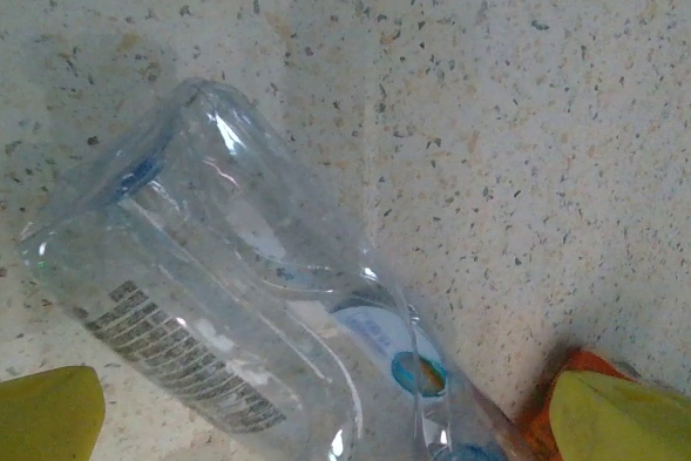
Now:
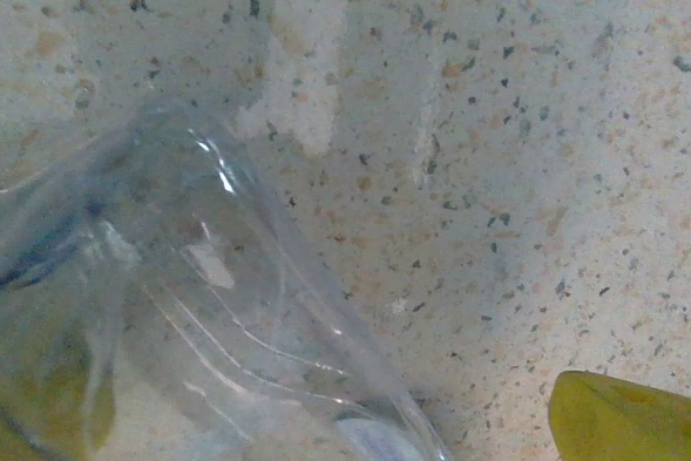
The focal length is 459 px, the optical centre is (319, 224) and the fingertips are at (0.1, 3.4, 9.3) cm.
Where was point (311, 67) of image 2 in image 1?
[295, 44]
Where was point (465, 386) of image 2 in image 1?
[429, 275]
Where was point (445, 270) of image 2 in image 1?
[402, 183]
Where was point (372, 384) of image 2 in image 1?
[362, 275]
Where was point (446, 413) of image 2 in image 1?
[419, 298]
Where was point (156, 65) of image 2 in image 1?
[198, 50]
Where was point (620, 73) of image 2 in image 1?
[497, 34]
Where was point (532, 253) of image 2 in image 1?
[460, 167]
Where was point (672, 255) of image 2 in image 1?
[560, 162]
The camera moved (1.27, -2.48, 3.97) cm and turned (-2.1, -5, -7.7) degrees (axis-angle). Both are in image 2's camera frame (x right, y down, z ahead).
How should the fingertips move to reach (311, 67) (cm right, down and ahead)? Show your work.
In image 1: (295, 44)
Lens distortion: small
Without the rotation = (295, 44) rotated by (2.1, 5, 7.7) degrees = (361, 25)
Shift in x = 361 − 311 = 50 px
Pixels from centre = 361 − 319 = 42 px
Depth = (focal length × move right − pixels from centre × move ahead) / shift = (459 × 1.27 − 42 × 3.97) / 50 = (582.93 − 166.74) / 50 = 416.19 / 50 = 8.3 cm
Right of the camera = (x − centre x) × depth / focal length = (311 − 319) × 8.3 / 459 = -0.1 cm
Down from the camera = (y − centre y) × depth / focal length = (67 − 224) × 8.3 / 459 = -2.8 cm
From the fingertips = (right, down, depth) − fingertips = (-0.1, -2.8, 8.3) − (0.1, 3.4, 9.3) = (-0.2, -6.2, -1.0) cm
Is that point where the fingertips would close? no
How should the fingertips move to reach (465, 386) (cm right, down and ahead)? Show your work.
In image 1: (429, 275)
Lens distortion: small
Without the rotation = (429, 275) rotated by (2.1, 5, 7.7) degrees = (465, 276)
Shift in y = 276 − 386 = -110 px
Pixels from centre = 276 − 224 = 52 px
Depth = (focal length × move down − pixels from centre × move ahead) / shift = (459 × (-2.48) − 52 × 3.97) / (-110) = (-1138.32 − 206.44) / (-110) = -1344.76 / (-110) = 12.2 cm
Right of the camera = (x − centre x) × depth / focal length = (465 − 319) × 12.2 / 459 = 3.9 cm
Down from the camera = (y − centre y) × depth / focal length = (386 − 224) × 12.2 / 459 = 4.3 cm
From the fingertips = (right, down, depth) − fingertips = (3.9, 4.3, 12.2) − (0.1, 3.4, 9.3) = (3.8, 0.9, 2.9) cm
Is that point where the fingertips would close? no
